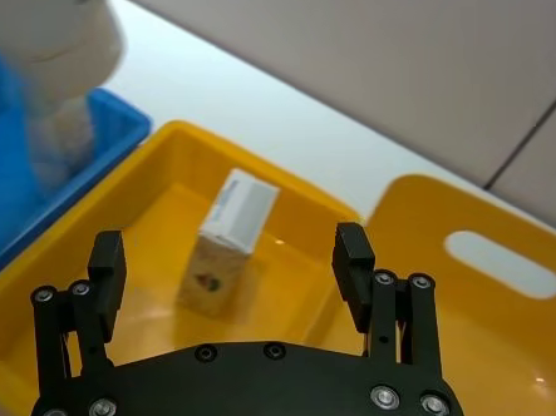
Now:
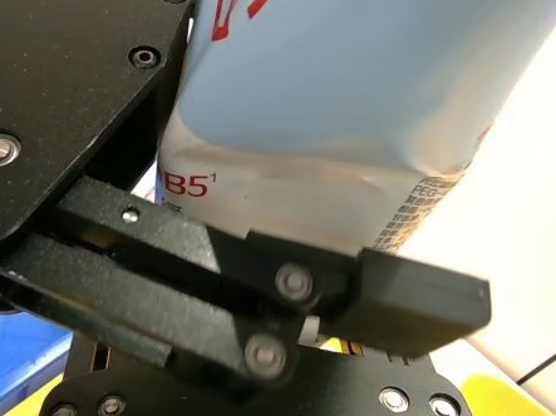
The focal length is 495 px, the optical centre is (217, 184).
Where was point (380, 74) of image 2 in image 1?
out of view
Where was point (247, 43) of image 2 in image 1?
out of view
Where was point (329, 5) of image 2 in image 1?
out of view
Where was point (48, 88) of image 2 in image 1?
out of view
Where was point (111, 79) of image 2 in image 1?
out of view
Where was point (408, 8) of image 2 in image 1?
out of view
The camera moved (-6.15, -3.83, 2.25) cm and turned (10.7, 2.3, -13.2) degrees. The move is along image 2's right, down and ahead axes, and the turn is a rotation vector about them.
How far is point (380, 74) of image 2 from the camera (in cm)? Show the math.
In image 1: out of view, so can't triangulate
Estimated depth ≈ 7.3 cm
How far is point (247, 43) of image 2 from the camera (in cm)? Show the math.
In image 1: out of view, so can't triangulate
Estimated depth ≈ 7.7 cm
